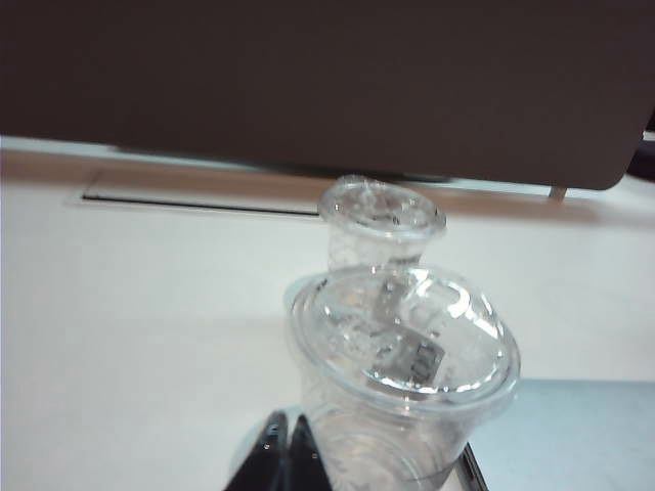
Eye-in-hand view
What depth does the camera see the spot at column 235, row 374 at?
32.8 centimeters

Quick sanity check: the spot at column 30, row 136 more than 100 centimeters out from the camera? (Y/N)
N

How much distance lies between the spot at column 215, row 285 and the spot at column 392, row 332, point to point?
26.7 centimeters

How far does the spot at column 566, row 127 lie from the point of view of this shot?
70.9 centimeters

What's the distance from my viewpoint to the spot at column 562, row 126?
70.7 centimeters

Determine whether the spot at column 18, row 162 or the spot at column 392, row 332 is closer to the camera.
the spot at column 392, row 332

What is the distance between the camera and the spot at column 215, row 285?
42.1 centimeters

